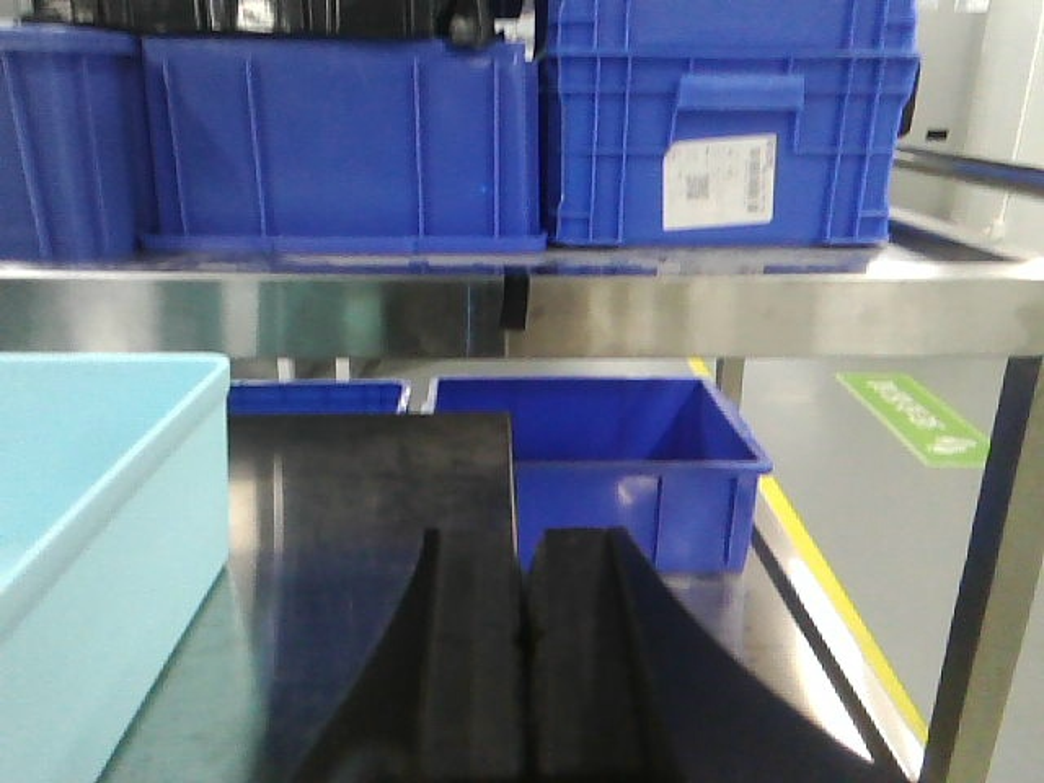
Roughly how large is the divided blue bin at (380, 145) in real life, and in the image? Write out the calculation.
Physical span ≈ 31.7 cm
Edge pixels: (154, 145), (535, 145)
Span in pixels = 535 - 154 = 381 px
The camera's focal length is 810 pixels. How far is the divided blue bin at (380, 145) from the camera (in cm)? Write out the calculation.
Distance = focal length * physical span / span in pixels = 810 * 31.7 / 381 = 67.4 cm
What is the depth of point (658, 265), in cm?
60.3
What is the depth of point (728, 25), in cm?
66.0
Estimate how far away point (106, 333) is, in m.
0.543
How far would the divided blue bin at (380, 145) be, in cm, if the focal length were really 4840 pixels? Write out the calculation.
Distance = focal length * physical span / span in pixels = 4840 * 31.7 / 381 = 402.7 cm
